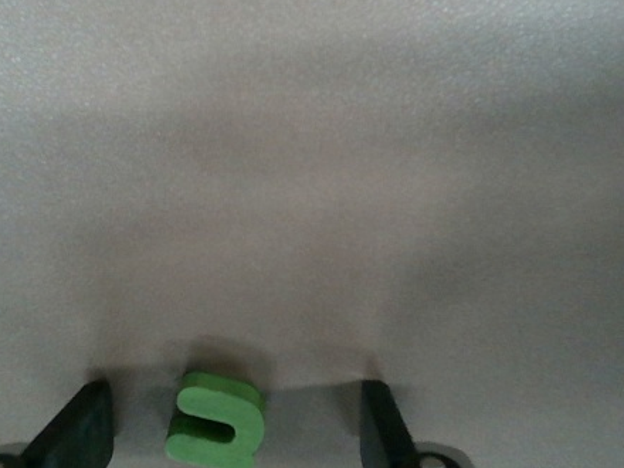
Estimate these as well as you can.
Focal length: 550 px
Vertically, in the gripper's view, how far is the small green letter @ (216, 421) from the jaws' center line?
Up 0.6cm
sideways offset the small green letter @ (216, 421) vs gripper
Left 0.4cm
